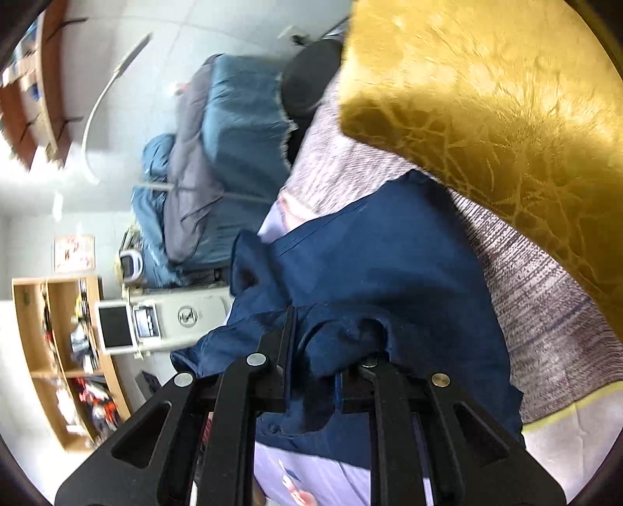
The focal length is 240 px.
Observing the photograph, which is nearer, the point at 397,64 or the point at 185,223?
the point at 397,64

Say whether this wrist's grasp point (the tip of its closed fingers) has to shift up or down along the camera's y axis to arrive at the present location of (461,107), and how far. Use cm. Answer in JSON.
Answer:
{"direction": "up", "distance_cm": 10.3}

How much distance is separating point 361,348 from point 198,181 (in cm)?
68.4

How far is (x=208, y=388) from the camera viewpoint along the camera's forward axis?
7.0 centimetres

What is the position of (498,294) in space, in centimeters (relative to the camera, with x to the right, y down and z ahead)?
(14.7, 3.3, 14.3)

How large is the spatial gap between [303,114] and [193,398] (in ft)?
2.63

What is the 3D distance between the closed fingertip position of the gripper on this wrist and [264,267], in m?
0.20

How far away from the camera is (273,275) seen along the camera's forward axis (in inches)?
12.35

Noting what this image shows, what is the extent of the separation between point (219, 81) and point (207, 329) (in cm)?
145.9

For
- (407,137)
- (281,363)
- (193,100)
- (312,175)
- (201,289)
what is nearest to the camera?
(281,363)

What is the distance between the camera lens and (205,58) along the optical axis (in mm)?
730

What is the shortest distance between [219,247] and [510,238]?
4.578ft

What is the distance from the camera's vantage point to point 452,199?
169mm

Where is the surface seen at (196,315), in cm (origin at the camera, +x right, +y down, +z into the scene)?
(-76.8, 42.9, 146.1)

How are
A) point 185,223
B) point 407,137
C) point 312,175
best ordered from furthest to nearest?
1. point 185,223
2. point 312,175
3. point 407,137

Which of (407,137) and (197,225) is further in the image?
(197,225)

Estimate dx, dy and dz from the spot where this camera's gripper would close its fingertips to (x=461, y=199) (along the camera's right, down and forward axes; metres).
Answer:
(0.121, -0.079, 0.033)

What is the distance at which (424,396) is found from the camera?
0.07 m

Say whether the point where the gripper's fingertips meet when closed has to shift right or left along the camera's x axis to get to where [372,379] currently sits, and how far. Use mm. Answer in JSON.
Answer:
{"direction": "right", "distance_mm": 20}

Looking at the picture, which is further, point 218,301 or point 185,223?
point 218,301

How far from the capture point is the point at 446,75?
0.08m

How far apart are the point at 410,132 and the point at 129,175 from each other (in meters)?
2.17

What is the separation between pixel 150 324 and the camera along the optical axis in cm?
125.7

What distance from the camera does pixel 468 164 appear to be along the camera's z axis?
0.09 m

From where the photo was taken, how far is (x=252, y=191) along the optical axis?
764 mm

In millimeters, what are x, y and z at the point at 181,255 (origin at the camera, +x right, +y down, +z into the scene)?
(-800, 18, 1344)

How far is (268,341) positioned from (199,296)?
1.62m
